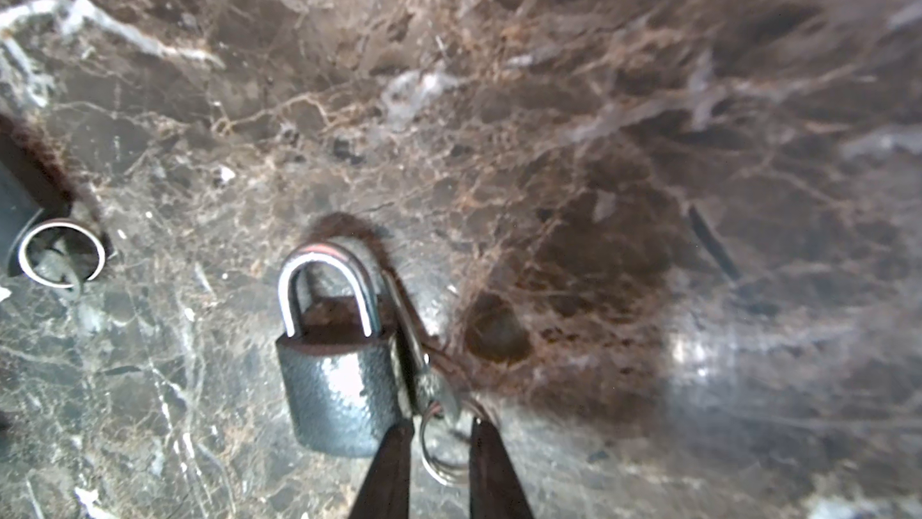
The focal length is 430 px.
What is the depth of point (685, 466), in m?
0.097
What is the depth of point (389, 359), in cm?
10.2
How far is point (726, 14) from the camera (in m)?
0.077
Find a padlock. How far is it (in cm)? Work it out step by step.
Position in the image: (341, 368)
Edge pixels: (321, 243), (354, 457)
Size in the image = sqrt((354 - 321)^2 + (457 - 243)^2) = 217 px
Physical size ≈ 5.0 cm
Depth = focal length * physical size / size in the image = 430 * 5.0 / 217 = 9.9 cm
